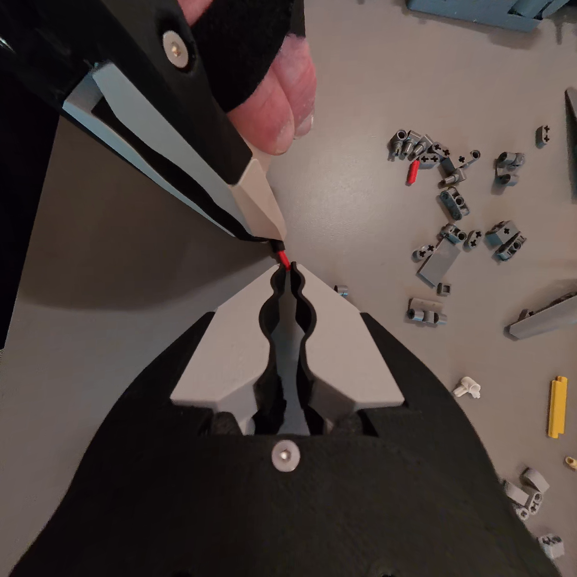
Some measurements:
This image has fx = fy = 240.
### Depth of the spot at (528,475) from the viewer? Reply in plain English.
Its depth is about 167 mm.

### What's the depth to the spot at (254,174)? Reply in plain English.
The depth is 92 mm.

### Estimate the distance between the camera and the spot at (473,261). Reply in plain English.
Close to 174 mm.

### I'd like to know which is nearer the camera: the spot at (530,152) or the spot at (199,296). Reply in plain English.
I'd say the spot at (199,296).

### What's the range from the camera to the spot at (463,97)? Reply in plain English.
Somewhere near 178 mm.

### What's the z-distance of the spot at (534,423) from the camera? Reply in plain English.
174 mm, roughly.

